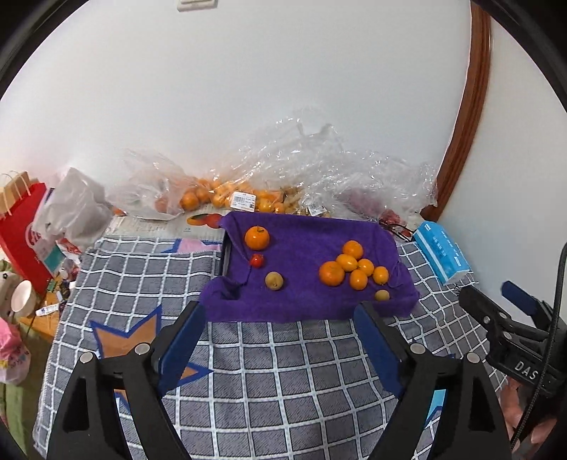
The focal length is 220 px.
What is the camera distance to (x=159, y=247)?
0.36 m

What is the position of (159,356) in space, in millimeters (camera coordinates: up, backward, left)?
(-41, -64, 44)

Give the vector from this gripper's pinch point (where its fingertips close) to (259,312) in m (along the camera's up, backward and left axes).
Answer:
(-0.054, -0.149, 0.026)

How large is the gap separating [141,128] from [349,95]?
50.9cm

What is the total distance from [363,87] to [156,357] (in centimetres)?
59.4

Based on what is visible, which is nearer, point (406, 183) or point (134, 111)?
point (134, 111)

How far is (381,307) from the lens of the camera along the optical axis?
1.000 ft

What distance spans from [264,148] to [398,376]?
1.464ft

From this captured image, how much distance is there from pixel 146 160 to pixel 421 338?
1.808ft

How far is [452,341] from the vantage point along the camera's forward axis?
27.9cm

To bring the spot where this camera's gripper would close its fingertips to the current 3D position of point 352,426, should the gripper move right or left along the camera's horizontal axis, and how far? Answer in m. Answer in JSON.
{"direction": "right", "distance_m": 0.089}

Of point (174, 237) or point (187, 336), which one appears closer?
point (187, 336)

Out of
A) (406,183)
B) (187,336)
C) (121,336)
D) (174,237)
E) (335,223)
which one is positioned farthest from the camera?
(406,183)

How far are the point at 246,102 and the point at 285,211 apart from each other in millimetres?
268

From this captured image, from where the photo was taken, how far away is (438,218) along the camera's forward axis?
63.6 centimetres

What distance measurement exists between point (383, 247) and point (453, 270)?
0.17 meters

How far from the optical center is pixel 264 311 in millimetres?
280

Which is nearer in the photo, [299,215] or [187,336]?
[187,336]

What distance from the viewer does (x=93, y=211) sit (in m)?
0.39

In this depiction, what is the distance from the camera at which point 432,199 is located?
1.610 ft

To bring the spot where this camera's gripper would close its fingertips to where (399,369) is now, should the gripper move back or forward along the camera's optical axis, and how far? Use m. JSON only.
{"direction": "back", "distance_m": 0.069}

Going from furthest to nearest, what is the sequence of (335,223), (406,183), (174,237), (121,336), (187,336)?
(406,183), (335,223), (174,237), (121,336), (187,336)

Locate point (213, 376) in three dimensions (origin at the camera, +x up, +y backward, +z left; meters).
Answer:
(-0.157, -0.220, 0.079)

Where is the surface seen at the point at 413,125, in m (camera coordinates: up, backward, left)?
(0.345, -0.464, -0.381)

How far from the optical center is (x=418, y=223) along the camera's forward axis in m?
0.57

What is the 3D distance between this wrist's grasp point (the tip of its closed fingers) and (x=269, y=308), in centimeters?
15.6

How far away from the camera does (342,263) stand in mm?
367
